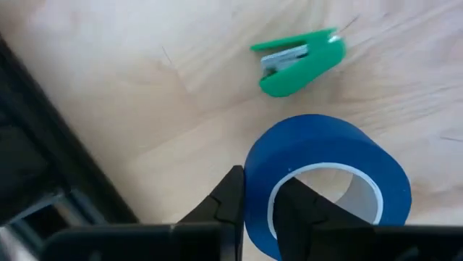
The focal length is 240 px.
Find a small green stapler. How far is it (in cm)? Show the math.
Pixel: (300, 51)
Edge pixels: (264, 71), (344, 54)
Size in the image = √((344 − 264)² + (71 − 54)²) = 82 px
True size ≈ 3.5 cm
Distance from the camera = focal length × true size ÷ size in the image = 240 × 3.5 ÷ 82 = 10.2 cm
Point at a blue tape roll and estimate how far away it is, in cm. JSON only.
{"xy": [325, 185], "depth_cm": 14.0}
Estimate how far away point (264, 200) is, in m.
0.09
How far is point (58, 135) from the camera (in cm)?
13.4
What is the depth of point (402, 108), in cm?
11.8
